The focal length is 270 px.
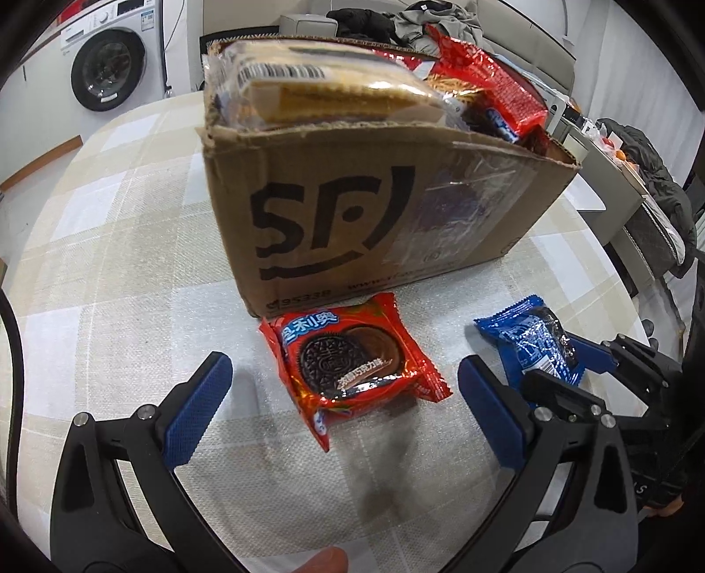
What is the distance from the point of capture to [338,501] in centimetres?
11.3

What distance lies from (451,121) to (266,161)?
7.4cm

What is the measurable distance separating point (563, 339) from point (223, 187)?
24.0 centimetres

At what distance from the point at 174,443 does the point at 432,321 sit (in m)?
0.17

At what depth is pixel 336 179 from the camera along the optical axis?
3.33 inches

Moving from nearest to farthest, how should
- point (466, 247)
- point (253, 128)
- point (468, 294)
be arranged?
point (253, 128)
point (466, 247)
point (468, 294)

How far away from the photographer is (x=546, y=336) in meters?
0.16

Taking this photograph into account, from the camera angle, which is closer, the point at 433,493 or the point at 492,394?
the point at 492,394

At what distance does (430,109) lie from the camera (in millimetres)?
81

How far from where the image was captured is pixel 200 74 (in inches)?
54.88

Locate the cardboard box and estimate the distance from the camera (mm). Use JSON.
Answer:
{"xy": [375, 194], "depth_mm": 97}

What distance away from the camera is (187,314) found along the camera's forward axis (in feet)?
0.52

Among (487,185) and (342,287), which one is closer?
(487,185)

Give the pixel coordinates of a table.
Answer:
[110,247]

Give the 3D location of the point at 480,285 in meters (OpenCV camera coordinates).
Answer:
(0.112, 0.005, 0.206)

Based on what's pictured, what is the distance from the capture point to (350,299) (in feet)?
0.59

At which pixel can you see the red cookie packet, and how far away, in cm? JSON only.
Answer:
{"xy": [353, 362], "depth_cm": 12.6}

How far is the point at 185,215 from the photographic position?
202 millimetres

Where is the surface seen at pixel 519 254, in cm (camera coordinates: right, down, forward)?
(17.8, -2.6, 23.8)

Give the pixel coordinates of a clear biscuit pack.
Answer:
[326, 84]

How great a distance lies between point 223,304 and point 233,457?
0.10 meters
